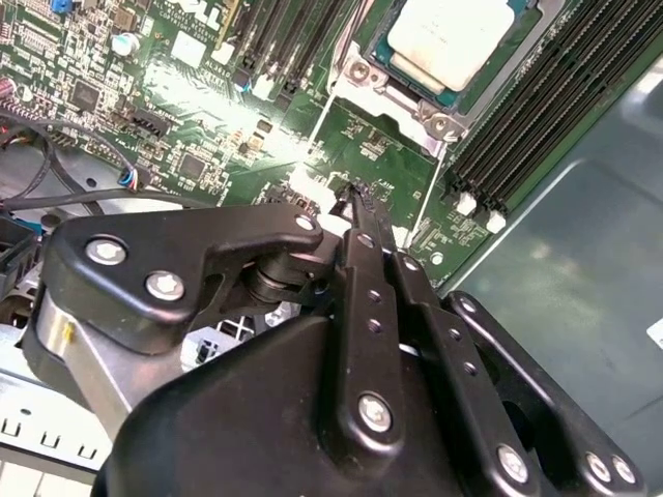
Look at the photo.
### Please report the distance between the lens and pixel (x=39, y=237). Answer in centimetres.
18.6

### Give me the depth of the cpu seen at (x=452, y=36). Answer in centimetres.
17.6

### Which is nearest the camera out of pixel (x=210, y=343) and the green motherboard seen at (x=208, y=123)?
pixel (x=210, y=343)

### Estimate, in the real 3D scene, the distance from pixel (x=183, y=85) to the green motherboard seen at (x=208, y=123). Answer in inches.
0.8

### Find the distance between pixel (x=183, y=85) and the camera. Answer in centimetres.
19.5

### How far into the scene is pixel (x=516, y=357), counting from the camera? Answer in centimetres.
11.0

